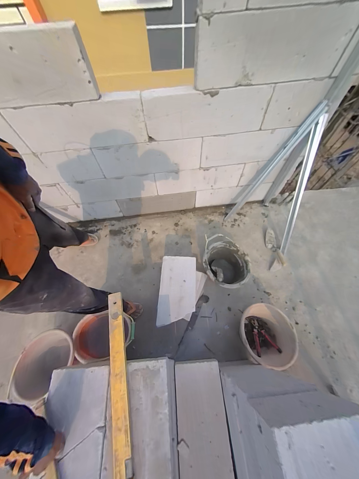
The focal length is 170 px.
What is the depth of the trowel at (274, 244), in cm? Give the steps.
Edges: (266, 227), (282, 266)
Actual size ≈ 31.5 cm
Apparent size = √((282 - 266)² + (266 - 227)²) = 42 px
Depth = focal length × actual size / apparent size = 170 × 31.5 / 42 = 127.5 cm
